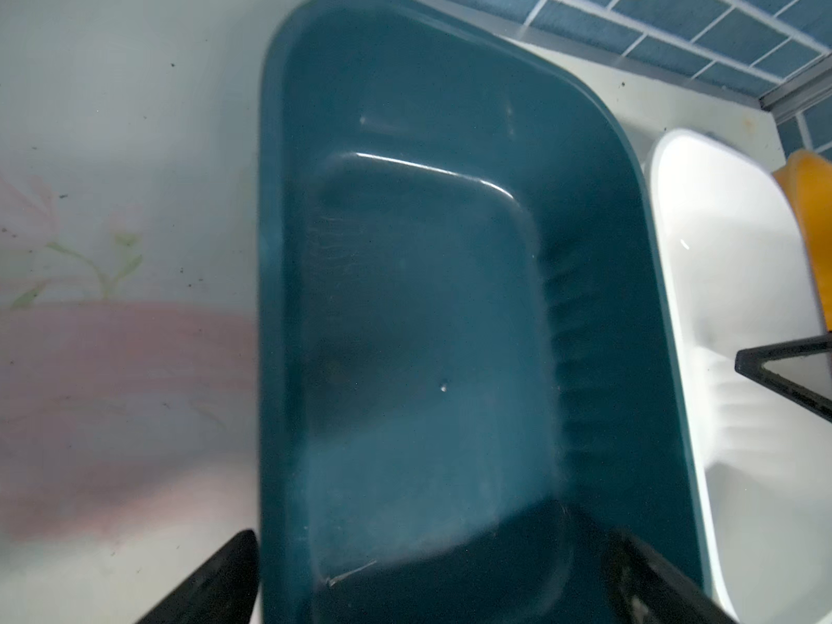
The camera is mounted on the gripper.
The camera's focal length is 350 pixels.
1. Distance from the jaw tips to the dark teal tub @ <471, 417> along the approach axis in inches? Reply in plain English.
In the gripper's forward direction, the gap from the tips to the dark teal tub @ <471, 417> measures 3.5 in.
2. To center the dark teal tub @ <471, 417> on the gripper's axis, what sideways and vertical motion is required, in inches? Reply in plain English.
The alignment correction needed for the dark teal tub @ <471, 417> in the gripper's frame is 1.0 in to the right and 1.2 in down.
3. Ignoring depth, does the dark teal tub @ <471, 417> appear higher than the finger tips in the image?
Yes.
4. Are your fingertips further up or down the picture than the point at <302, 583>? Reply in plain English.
In the picture, the fingertips appear further up.
